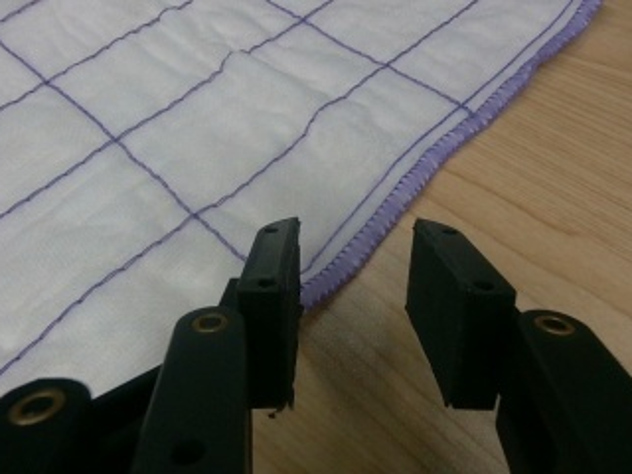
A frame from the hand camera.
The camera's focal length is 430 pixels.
Does the camera see the cloth near 93,149 at a greater distance than the surface at 299,384? Reply YES or NO.
YES

quick check: the surface at 164,232 or the surface at 121,52 closer to cam?
the surface at 164,232

Which is closest to the camera between the surface at 249,330 and the surface at 627,95?
the surface at 249,330

Distance, the cloth near 93,149 to the surface at 249,330?
~10.9 cm

How far does the surface at 469,125 lie from the point of view of this shot?
~15.2 cm

Depth estimate for the surface at 42,200, please.
~13.7 cm

